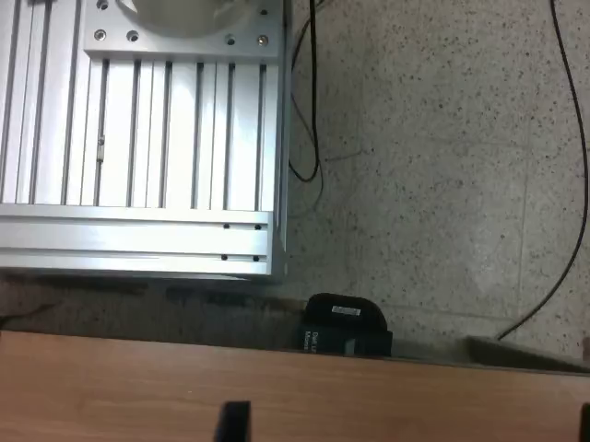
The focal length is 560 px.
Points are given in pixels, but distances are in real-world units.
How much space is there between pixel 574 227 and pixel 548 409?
0.89 metres

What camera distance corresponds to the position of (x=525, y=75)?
54.81 inches

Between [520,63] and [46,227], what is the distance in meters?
1.22

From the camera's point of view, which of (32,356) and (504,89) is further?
(504,89)

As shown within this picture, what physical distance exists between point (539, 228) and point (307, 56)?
691 millimetres

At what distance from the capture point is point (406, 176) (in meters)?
1.35

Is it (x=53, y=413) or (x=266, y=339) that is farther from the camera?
(x=266, y=339)

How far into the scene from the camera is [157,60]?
1.963ft

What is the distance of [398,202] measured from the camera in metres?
1.34

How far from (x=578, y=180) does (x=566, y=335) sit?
37.0cm

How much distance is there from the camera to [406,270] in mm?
1318

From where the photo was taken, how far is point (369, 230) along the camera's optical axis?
1.33 m

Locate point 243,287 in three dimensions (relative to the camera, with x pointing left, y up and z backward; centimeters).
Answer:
(11.7, -15.2, -131.4)

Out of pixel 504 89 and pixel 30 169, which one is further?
pixel 504 89

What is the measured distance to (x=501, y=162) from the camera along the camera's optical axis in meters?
1.36

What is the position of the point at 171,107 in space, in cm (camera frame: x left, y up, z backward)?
(12.9, 12.2, -59.8)

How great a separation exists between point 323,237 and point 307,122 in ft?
0.92

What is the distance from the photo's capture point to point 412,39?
1.39 metres

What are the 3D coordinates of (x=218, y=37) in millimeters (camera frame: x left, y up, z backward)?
(78, 192, -586)

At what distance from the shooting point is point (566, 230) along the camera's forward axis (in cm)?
134.2

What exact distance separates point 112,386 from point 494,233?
1014 millimetres
